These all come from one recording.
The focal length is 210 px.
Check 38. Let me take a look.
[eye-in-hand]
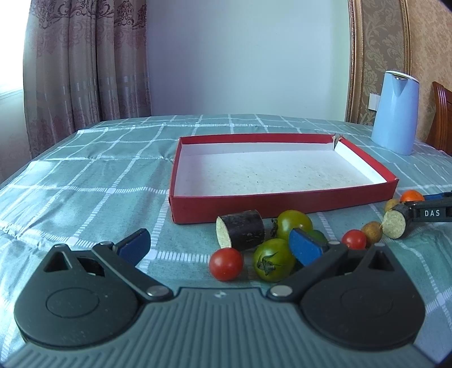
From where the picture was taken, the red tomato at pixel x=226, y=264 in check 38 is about 145 mm away.
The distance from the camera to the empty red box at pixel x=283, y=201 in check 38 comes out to 211 mm.
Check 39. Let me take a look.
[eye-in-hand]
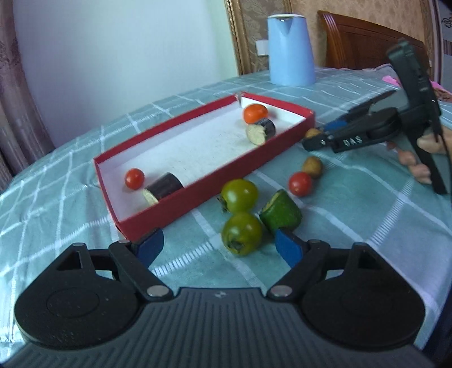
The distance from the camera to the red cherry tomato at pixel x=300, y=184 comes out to 201 mm.
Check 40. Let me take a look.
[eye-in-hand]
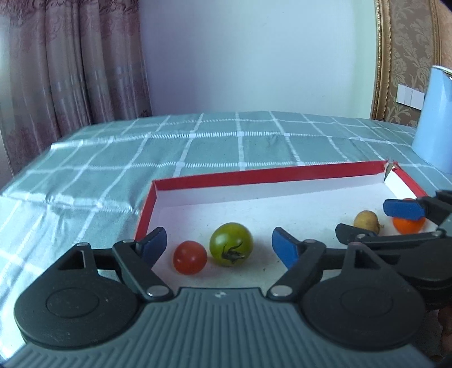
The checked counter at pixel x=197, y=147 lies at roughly 362 mm from the camera.
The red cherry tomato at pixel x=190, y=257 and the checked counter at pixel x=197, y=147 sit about 241 mm from each other.
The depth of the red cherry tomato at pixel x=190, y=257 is 149 mm.
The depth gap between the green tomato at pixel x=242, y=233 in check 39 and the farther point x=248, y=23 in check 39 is 753 mm.
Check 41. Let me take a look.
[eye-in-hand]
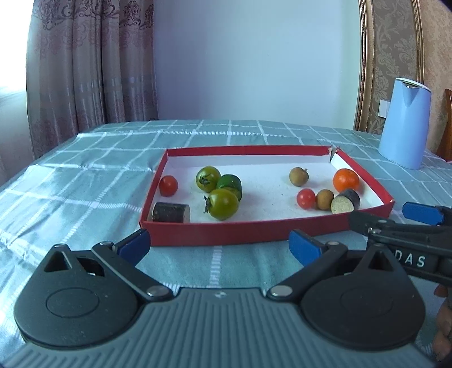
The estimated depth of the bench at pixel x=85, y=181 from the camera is 316 mm.
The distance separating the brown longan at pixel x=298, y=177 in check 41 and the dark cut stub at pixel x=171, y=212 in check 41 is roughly 191 mm.
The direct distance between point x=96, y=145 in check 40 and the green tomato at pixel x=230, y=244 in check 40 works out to 393 mm.
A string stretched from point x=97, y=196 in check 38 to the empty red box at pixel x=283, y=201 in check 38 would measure 238 mm.
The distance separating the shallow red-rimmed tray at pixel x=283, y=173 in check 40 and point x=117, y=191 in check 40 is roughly 211 mm.
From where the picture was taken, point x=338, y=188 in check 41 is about 282 mm away.
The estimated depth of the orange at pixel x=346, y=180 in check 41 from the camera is 274 mm.
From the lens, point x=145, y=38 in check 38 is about 1096 mm away.
